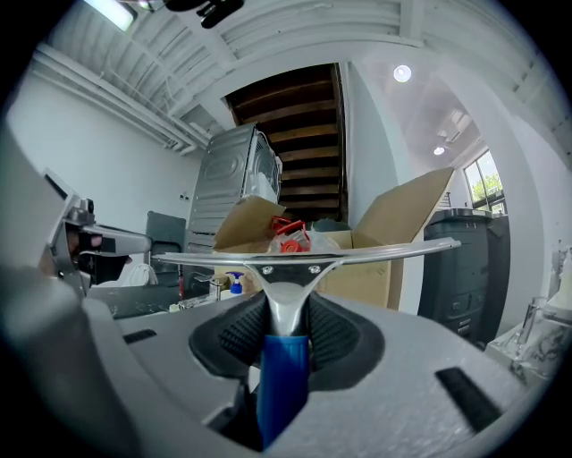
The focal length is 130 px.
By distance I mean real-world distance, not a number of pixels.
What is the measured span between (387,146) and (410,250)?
26.16 inches

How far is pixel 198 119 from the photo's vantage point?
146.1 cm

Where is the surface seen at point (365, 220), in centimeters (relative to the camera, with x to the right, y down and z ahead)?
(39.7, -2.3, 63.0)

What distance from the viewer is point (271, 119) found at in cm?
131.5

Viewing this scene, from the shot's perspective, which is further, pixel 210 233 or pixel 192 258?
pixel 210 233

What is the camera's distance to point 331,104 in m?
1.100

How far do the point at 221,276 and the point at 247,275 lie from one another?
9.0 centimetres

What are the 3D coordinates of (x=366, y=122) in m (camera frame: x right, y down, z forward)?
(0.565, -0.730, 0.734)

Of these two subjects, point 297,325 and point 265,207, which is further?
point 265,207

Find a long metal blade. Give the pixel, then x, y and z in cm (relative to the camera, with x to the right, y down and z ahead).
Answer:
[304, 256], at (1.6, 3.0, 12.4)

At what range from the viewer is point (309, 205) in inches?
86.18

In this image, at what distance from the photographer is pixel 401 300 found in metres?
0.382

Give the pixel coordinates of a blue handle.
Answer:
(282, 377)

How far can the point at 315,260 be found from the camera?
4.53 inches

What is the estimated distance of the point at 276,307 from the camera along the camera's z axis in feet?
0.264

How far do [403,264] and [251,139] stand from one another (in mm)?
1086

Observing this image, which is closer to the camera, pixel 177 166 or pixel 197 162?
pixel 177 166

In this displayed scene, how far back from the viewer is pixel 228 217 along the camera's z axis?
40.7 cm

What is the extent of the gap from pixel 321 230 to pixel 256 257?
1094 mm
